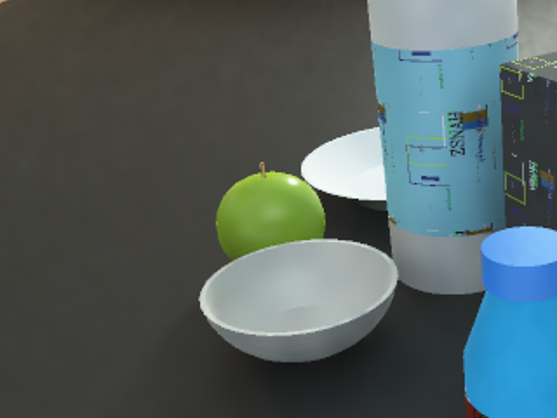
the bowl at column 300, row 298 vs the spot at pixel column 359, row 121 closest	the bowl at column 300, row 298
spatial distance the spot at pixel column 496, row 89 to the bowl at column 300, row 298	17.6 centimeters
the spot at pixel column 491, row 54 depth estimate	48.0 centimeters
range the spot at pixel column 343, row 286 to the spot at pixel column 378, row 11	16.8 centimeters
3D dist the spot at pixel column 73, row 197 to the spot at pixel column 453, row 32	42.1 centimeters
